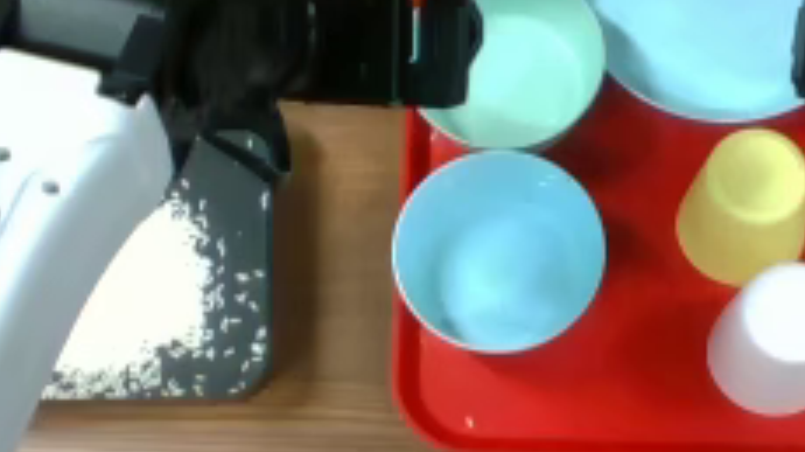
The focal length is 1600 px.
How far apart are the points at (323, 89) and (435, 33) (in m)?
0.054
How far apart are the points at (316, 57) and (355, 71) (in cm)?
2.2
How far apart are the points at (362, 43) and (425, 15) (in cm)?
3.1
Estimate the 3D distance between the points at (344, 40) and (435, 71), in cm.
4.1
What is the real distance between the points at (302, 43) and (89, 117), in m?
0.169
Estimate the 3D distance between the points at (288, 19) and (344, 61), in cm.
5.5
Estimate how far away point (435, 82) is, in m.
0.689
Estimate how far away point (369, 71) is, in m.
0.676
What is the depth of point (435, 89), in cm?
68.9
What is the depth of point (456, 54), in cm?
68.4
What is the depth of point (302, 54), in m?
0.647
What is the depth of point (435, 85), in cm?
68.9
